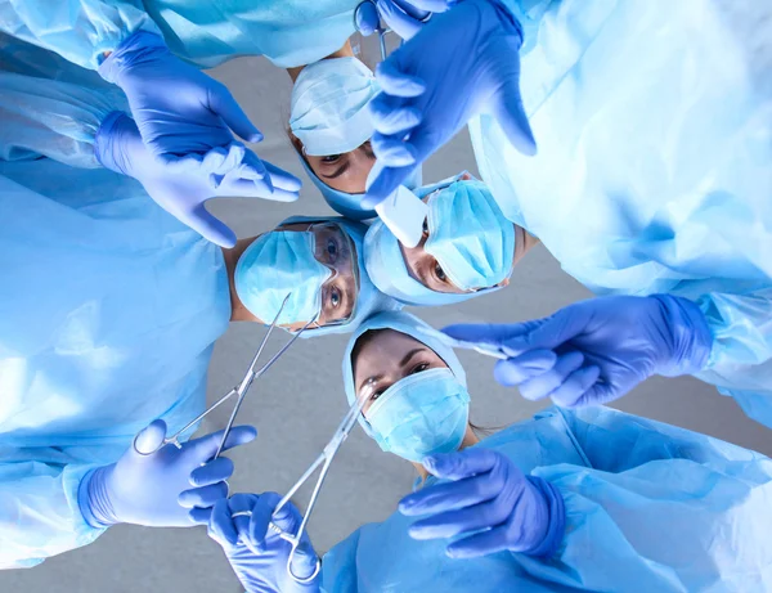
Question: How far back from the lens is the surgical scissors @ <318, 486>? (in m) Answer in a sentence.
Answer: Measured from the camera, the surgical scissors @ <318, 486> is 0.906 m away.

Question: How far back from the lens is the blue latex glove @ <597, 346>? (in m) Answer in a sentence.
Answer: Measured from the camera, the blue latex glove @ <597, 346> is 0.860 m away.

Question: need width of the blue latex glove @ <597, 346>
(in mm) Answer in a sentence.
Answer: Measured across, the blue latex glove @ <597, 346> comes to 95 mm.

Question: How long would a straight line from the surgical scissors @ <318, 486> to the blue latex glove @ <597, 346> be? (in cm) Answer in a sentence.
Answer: The vector from the surgical scissors @ <318, 486> to the blue latex glove @ <597, 346> has a length of 30.5 cm.

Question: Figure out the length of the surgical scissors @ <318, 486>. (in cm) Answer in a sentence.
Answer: Based on the photo, the length of the surgical scissors @ <318, 486> is estimated at 21.0 cm.

